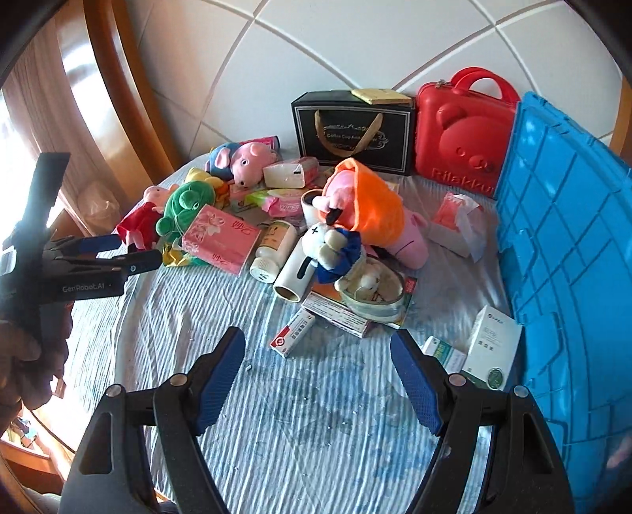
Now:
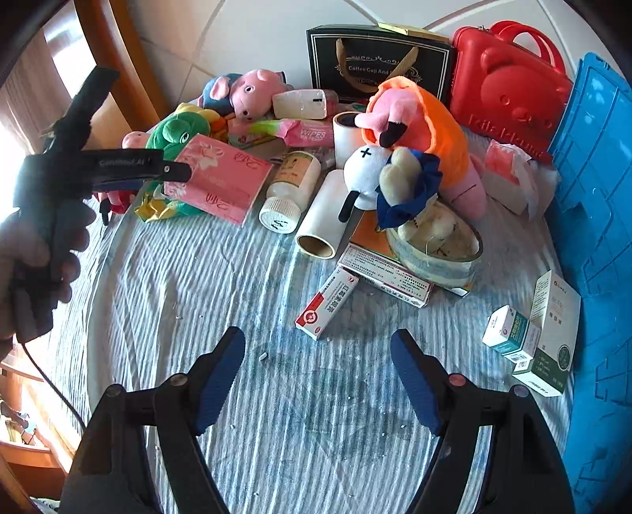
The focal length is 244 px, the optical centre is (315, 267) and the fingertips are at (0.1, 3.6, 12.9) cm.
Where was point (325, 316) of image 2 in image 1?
[290, 341]
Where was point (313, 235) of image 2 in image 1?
[283, 286]
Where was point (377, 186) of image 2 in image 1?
[318, 256]
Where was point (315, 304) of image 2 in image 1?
[283, 333]
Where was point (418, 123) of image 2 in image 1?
[350, 206]
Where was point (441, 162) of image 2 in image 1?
[362, 235]
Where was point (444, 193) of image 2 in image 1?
[388, 250]
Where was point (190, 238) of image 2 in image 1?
[201, 283]
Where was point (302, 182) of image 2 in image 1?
[280, 246]
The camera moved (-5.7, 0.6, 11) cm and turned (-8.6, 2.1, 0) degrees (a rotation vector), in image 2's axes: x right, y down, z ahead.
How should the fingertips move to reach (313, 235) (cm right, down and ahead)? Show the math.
Match in image 1: (283, 286)
Lens distortion: small
With the camera's turn undone = (283, 286) rotated by (8.6, -2.1, 0) degrees = (274, 249)
Parallax in x = 274 − 313 = -39 px
Pixels from centre = 274 − 315 = -41 px
Depth = (focal length × move right − pixels from centre × move ahead) ÷ parallax = (244 × (-5.7) − (-41) × 11) ÷ (-39) = (-1390.8 − (-451)) ÷ (-39) = -939.8 ÷ (-39) = 24.1 cm
Right of the camera = (x − centre x) × depth ÷ focal length = (313 − 315) × 24.1 ÷ 244 = -0.2 cm
Down from the camera = (y − centre y) × depth ÷ focal length = (235 − 267) × 24.1 ÷ 244 = -3.2 cm
From the fingertips = (right, down, depth) − fingertips = (-0.2, -3.2, 24.1) − (0.1, 3.6, 12.9) = (-0.3, -6.8, 11.2) cm
Would closing now pinch that exact spot? no
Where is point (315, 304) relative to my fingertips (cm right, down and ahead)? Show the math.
Match in image 1: (283, 333)
Lens distortion: small
With the camera's turn undone = (283, 333) rotated by (8.6, -2.1, 0) degrees = (275, 295)
Parallax in x = 275 − 315 = -40 px
Pixels from centre = 275 − 315 = -40 px
Depth = (focal length × move right − pixels from centre × move ahead) ÷ parallax = (244 × (-5.7) − (-40) × 11) ÷ (-40) = (-1390.8 − (-440)) ÷ (-40) = -950.8 ÷ (-40) = 23.8 cm
Right of the camera = (x − centre x) × depth ÷ focal length = (315 − 315) × 23.8 ÷ 244 = 0.0 cm
Down from the camera = (y − centre y) × depth ÷ focal length = (304 − 267) × 23.8 ÷ 244 = 3.6 cm
From the fingertips = (right, down, depth) − fingertips = (0.0, 3.6, 23.8) − (0.1, 3.6, 12.9) = (-0.1, 0.0, 10.9) cm
Would closing now pinch that exact spot? no
